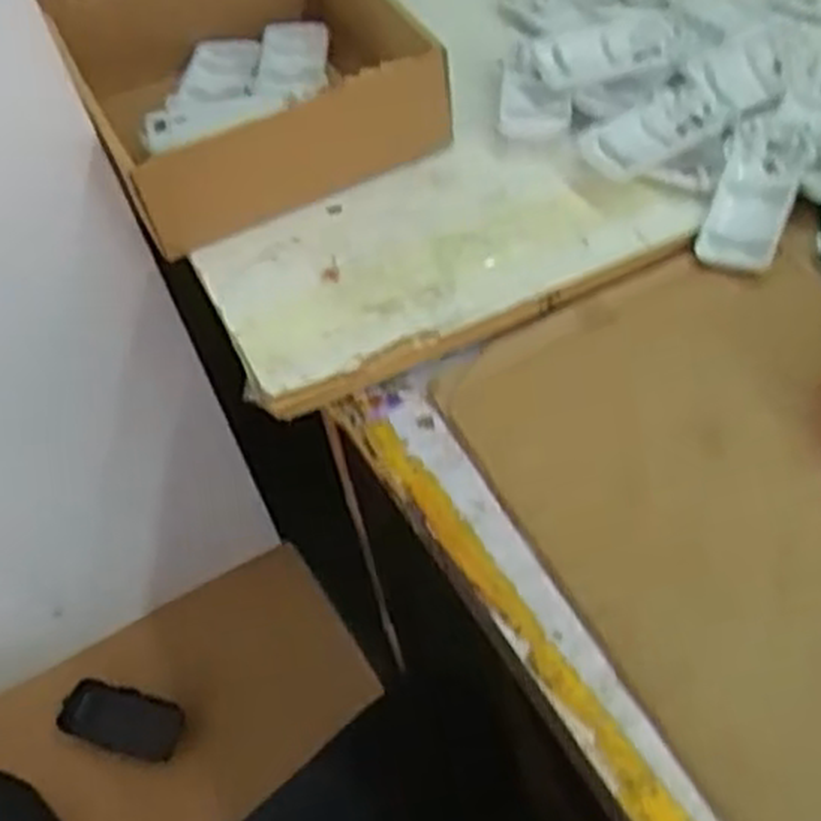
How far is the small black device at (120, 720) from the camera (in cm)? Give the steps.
Edges: (62, 700), (180, 739)
True size: about 11.0 cm
Apparent size = sqrt((180 - 62)^2 + (739 - 700)^2) = 124 px
Focal length: about 950 px
Distance from the camera = focal length * true size / apparent size = 950 * 11.0 / 124 = 84.3 cm
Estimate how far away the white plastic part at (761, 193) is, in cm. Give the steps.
Edges: (775, 114), (714, 268)
True size: about 9.8 cm
Apparent size = sqrt((775 - 714)^2 + (268 - 114)^2) = 166 px
Distance from the camera = focal length * true size / apparent size = 950 * 9.8 / 166 = 56.1 cm
